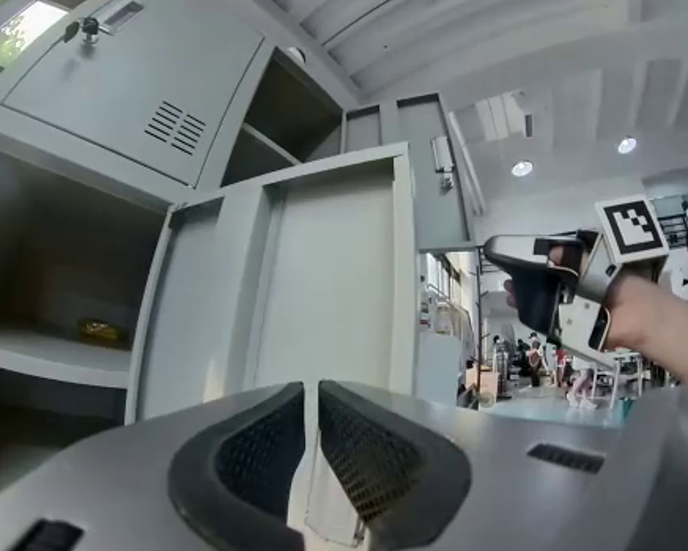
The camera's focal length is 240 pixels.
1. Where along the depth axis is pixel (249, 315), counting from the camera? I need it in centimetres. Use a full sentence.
Seen from the camera, pixel (249, 315) lies at a depth of 16.3 cm.
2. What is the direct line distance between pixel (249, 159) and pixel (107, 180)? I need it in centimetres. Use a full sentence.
Pixel (249, 159) and pixel (107, 180) sit about 31.1 cm from each other.
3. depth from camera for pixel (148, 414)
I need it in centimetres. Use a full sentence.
The camera sees pixel (148, 414) at a depth of 17.8 cm.
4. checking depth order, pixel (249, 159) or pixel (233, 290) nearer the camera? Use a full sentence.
The nearer to the camera, of pixel (249, 159) and pixel (233, 290), is pixel (233, 290).
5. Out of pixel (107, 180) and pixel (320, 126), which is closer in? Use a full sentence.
For pixel (107, 180) versus pixel (320, 126), closer to the camera is pixel (107, 180).
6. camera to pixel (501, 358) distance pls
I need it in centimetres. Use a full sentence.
Measured from the camera, pixel (501, 358) is 437.9 cm away.
